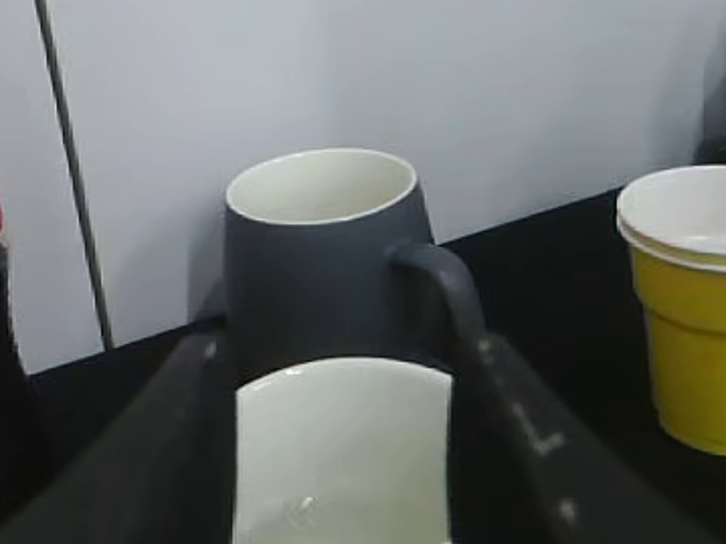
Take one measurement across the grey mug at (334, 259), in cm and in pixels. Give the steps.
Physical span: about 8.7 cm
Edges: (225, 269), (443, 250)
Span in pixels = sqrt((443 - 225)^2 + (269 - 250)^2) = 219 px
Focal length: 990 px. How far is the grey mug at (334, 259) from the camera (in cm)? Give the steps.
Depth = focal length * physical span / span in pixels = 990 * 8.7 / 219 = 39.3 cm
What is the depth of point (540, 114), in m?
0.542
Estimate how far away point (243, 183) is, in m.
0.425
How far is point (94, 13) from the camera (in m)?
0.423
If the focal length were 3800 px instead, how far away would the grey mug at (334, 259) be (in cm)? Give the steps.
Depth = focal length * physical span / span in pixels = 3800 * 8.7 / 219 = 151.0 cm
